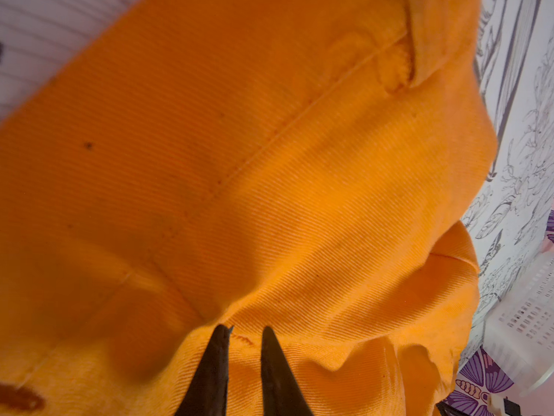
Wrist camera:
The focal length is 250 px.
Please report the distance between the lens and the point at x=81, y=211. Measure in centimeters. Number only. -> 5.9
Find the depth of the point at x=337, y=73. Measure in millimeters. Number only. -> 66
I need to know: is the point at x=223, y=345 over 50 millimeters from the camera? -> Yes.
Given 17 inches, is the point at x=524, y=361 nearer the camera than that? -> No.
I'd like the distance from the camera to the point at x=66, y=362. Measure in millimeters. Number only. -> 71
